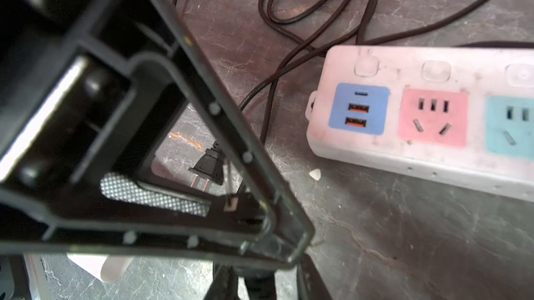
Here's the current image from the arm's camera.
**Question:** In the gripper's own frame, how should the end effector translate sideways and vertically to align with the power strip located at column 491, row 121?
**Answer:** Right: 4.8 inches, then up: 1.5 inches.

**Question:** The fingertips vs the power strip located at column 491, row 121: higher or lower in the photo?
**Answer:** Lower.

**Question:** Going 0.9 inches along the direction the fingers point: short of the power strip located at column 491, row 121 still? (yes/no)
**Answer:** Yes.

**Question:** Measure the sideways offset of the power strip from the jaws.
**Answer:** Right: 4.8 inches.

